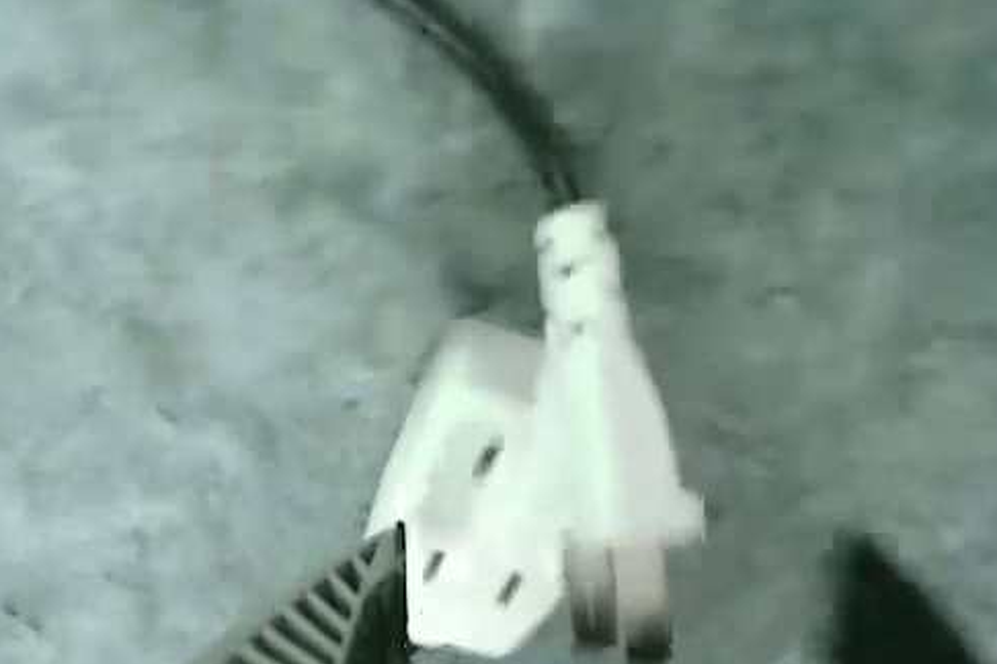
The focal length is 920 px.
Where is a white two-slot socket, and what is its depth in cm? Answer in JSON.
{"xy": [485, 581], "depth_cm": 13.5}
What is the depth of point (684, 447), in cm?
14.4
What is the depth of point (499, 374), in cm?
12.4
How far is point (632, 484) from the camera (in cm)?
10.5
